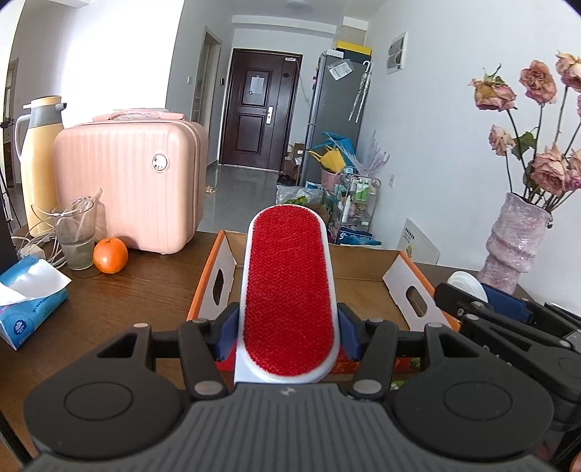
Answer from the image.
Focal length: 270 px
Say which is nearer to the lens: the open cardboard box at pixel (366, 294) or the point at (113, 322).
The point at (113, 322) sits closer.

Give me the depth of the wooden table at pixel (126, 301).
Estimated at 34.3 cm.

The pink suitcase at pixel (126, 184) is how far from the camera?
38.9 cm from the camera.

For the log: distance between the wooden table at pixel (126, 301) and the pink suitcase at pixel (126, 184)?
About 19.2 cm apart.

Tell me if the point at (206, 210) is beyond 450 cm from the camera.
no

